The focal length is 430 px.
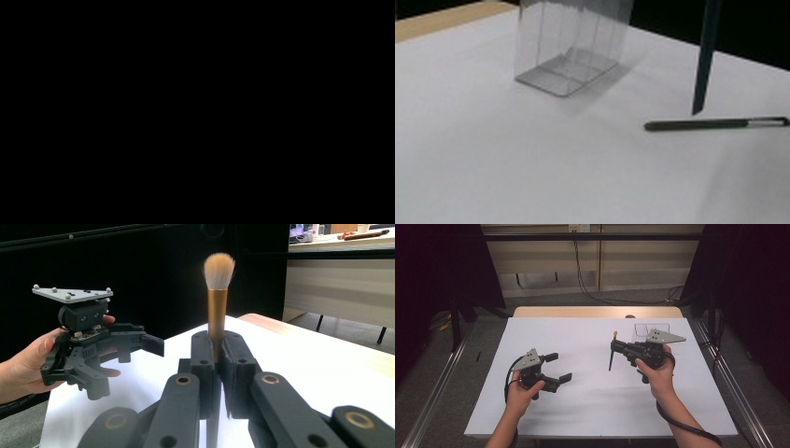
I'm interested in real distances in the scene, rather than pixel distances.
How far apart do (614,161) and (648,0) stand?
2.157 feet

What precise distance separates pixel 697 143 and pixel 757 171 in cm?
4.9

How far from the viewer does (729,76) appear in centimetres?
51.1

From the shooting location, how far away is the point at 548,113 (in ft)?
1.181

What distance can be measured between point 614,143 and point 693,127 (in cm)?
8.2

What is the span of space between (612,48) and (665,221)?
223mm

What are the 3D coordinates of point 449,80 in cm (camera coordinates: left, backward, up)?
(12.9, -37.9, 2.9)

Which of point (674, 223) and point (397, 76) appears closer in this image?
point (674, 223)

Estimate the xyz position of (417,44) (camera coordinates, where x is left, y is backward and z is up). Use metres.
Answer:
(0.183, -0.435, 0.071)

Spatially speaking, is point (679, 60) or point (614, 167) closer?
point (614, 167)

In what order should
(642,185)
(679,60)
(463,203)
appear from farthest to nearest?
(679,60), (642,185), (463,203)

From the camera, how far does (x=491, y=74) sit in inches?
15.94

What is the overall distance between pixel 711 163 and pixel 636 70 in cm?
17.1

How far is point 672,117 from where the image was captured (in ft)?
1.290

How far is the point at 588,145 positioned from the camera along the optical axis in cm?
32.8

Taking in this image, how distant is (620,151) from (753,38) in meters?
0.562

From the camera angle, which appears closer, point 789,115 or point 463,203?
point 463,203

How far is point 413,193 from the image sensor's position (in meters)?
0.246

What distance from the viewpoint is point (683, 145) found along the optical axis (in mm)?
355

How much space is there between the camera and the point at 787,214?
299mm

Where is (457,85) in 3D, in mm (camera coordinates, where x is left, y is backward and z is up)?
(120, -372, 23)

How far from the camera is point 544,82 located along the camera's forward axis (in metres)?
0.391

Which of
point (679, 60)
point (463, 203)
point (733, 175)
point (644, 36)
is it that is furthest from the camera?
point (644, 36)
